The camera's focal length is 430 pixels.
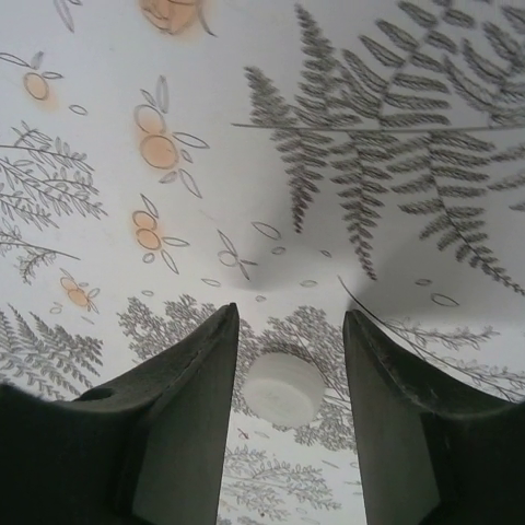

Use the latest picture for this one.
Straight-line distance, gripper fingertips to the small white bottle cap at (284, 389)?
roughly 1.4 inches
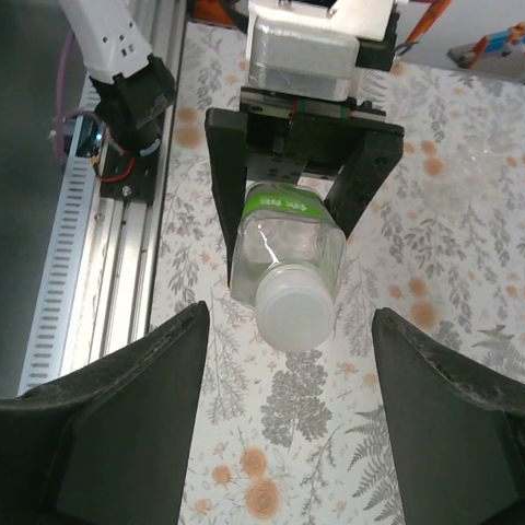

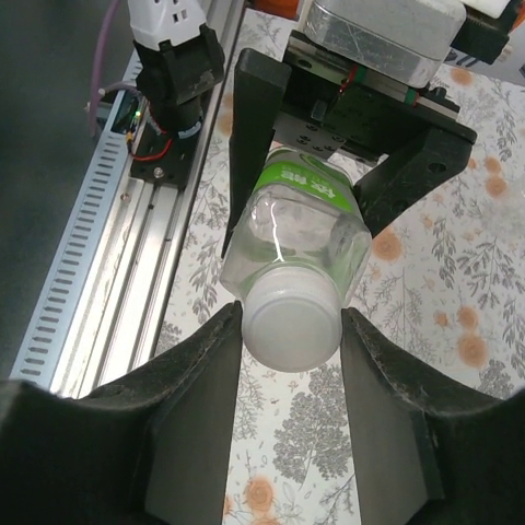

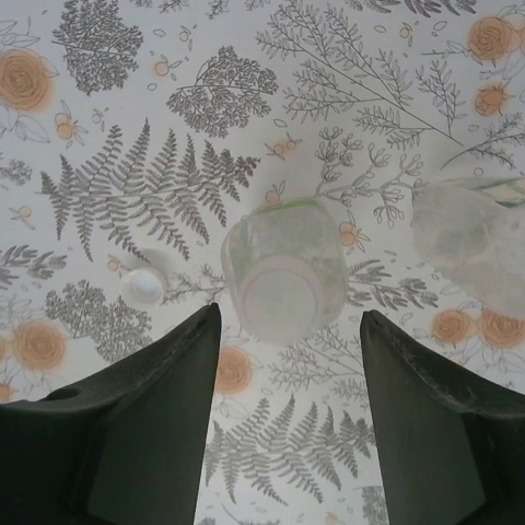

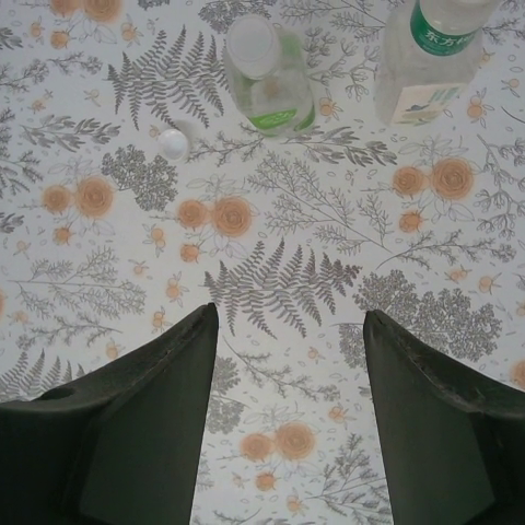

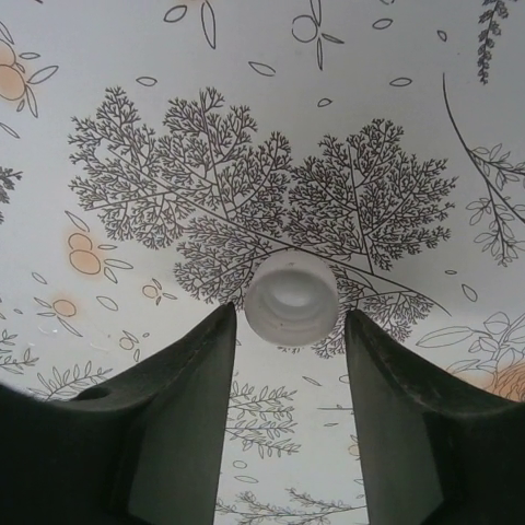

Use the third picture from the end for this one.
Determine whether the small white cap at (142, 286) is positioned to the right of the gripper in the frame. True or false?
false
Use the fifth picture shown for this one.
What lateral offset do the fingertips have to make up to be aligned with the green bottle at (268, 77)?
0.7 inches left
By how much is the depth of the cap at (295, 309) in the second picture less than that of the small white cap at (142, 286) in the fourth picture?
5.9 inches
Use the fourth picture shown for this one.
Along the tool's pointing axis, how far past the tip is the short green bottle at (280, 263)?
roughly 0.7 inches
